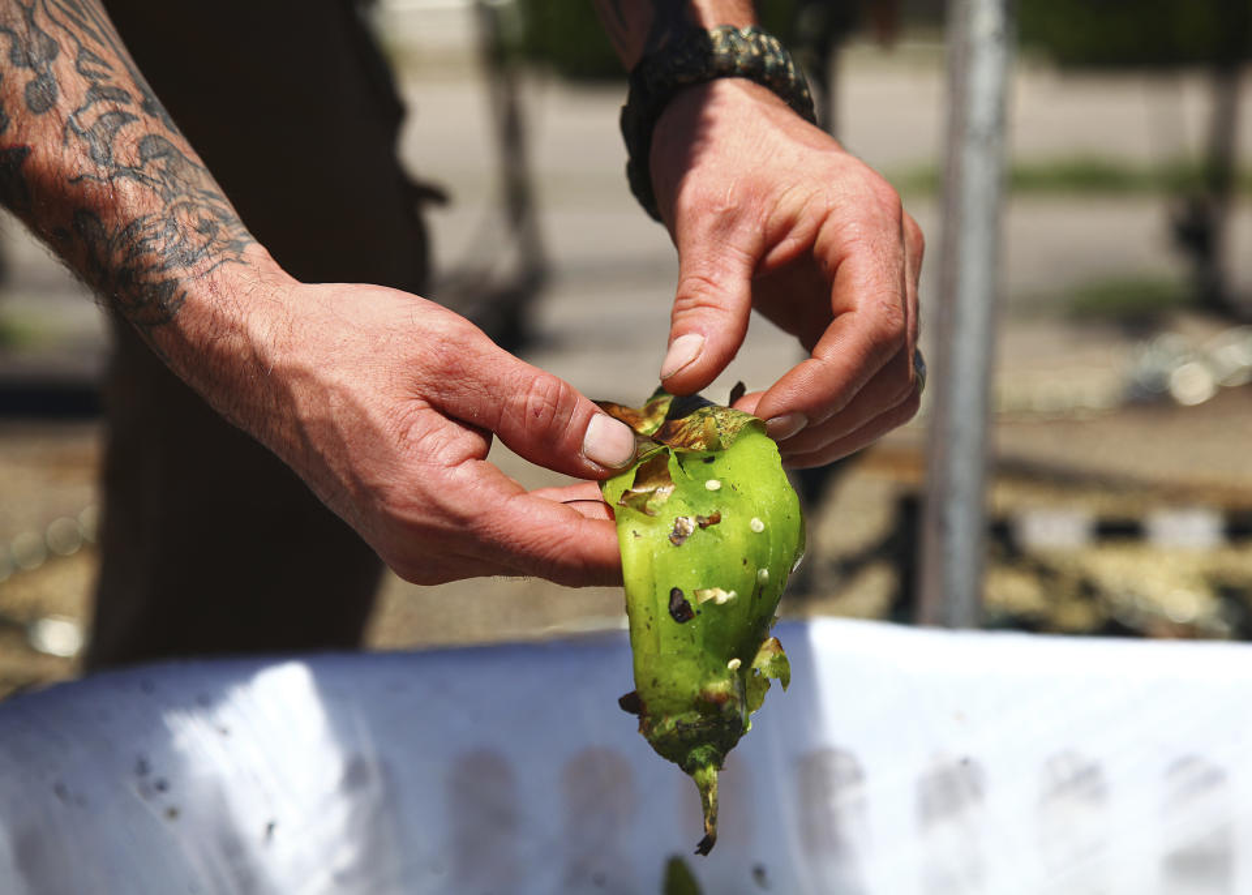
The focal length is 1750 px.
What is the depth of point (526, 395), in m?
0.594
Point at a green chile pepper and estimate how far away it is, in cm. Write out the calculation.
Pixel: (702, 576)
Endpoints: (702, 399), (706, 853)
Apparent size = √((706 − 702)² + (853 − 399)²) = 454 px
True size ≈ 16.0 cm
Distance from the camera = focal length × true size / apparent size = 1750 × 16.0 / 454 = 61.7 cm
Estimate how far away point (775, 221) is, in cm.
68.7
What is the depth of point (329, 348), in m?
0.594
